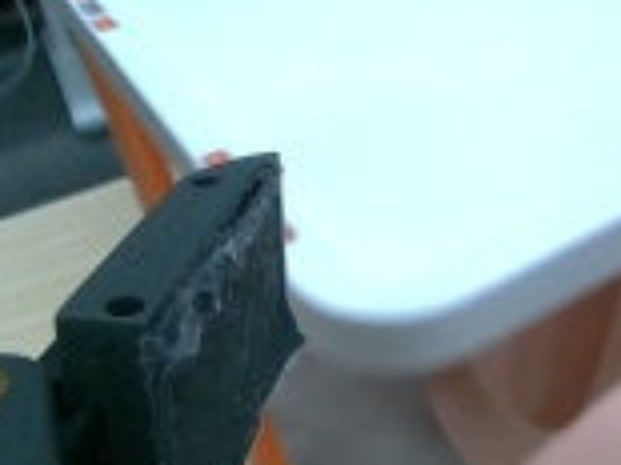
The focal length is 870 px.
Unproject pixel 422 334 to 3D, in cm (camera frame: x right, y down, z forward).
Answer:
(1.9, 1.7, 14.2)

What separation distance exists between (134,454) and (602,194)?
0.112 metres

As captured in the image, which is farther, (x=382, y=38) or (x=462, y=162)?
(x=382, y=38)

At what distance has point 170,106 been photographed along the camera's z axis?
20.8cm

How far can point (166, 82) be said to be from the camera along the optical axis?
8.59 inches

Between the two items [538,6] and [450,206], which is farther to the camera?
[538,6]

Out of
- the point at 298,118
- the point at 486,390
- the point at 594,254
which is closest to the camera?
the point at 594,254

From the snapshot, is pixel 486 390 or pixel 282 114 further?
pixel 486 390

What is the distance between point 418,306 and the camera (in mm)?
142

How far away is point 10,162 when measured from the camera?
1.825 meters

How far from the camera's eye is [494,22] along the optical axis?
0.228m

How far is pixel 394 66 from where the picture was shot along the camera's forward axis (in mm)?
214

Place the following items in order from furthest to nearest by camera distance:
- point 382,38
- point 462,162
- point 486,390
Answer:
point 486,390 > point 382,38 > point 462,162

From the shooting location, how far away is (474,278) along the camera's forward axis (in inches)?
5.72

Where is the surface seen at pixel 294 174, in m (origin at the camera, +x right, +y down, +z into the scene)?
(-0.003, -0.012, 0.182)

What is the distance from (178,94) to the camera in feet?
0.698

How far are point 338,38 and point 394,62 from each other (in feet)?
0.069

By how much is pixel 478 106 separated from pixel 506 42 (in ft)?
0.107

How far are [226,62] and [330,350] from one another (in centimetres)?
10.1

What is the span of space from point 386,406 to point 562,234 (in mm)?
194

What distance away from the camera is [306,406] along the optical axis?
1.120 ft

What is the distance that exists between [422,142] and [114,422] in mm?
124

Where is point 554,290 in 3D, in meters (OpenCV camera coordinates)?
(0.043, 0.011, 0.151)
